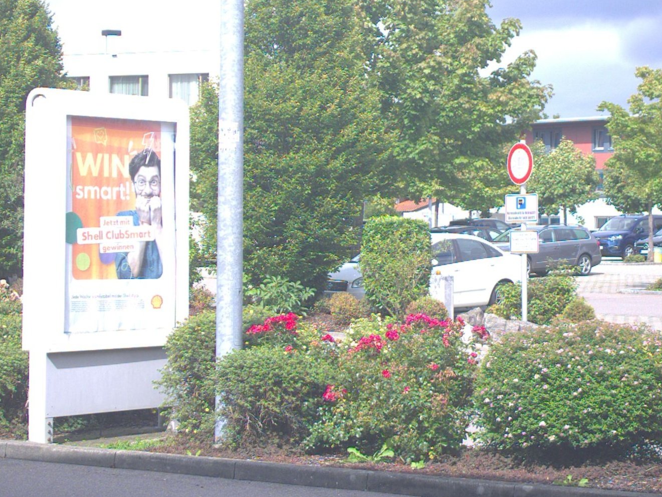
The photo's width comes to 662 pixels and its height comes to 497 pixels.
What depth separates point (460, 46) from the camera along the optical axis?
94.9ft

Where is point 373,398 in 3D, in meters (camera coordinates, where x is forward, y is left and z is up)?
(11.63, -0.29, -1.01)

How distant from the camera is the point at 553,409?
10211mm

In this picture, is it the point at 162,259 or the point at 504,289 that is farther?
the point at 504,289

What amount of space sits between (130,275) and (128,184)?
0.71 m

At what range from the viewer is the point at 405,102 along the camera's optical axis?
99.2ft

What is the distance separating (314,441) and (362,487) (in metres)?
1.39

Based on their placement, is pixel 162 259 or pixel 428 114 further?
pixel 428 114

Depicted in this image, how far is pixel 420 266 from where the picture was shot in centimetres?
2507

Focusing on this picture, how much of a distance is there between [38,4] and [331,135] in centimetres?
931

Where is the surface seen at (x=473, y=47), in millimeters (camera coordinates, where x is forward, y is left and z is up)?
(31552, -2627, 3663)

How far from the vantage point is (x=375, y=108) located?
89.4ft

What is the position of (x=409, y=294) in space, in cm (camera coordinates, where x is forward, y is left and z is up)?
(2519, -116, -68)

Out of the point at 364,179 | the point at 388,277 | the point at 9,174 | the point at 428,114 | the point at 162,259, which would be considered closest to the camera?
the point at 162,259

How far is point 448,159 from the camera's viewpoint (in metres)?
31.3

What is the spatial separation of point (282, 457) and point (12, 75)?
22.8 metres

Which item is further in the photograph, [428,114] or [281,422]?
[428,114]

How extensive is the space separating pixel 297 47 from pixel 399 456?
1685cm

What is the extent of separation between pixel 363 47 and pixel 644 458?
17.3m

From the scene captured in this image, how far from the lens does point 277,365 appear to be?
455 inches

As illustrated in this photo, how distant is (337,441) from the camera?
11.7 metres

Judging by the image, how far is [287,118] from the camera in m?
26.3

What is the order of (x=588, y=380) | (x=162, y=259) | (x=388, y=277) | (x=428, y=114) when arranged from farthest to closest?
(x=428, y=114)
(x=388, y=277)
(x=162, y=259)
(x=588, y=380)
